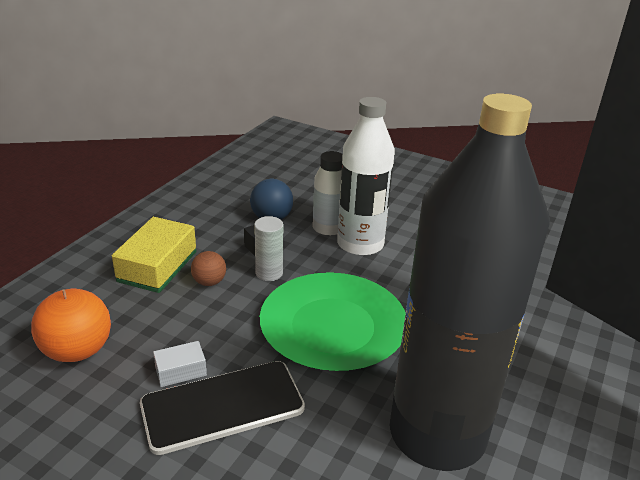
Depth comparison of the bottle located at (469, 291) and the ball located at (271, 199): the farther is the ball.
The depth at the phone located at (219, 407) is 58.2 cm.
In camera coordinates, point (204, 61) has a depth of 299.5 cm.
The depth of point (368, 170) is 73.7 cm.
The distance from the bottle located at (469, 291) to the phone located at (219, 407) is 26.7 cm.
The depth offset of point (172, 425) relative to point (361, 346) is -9.7 cm.
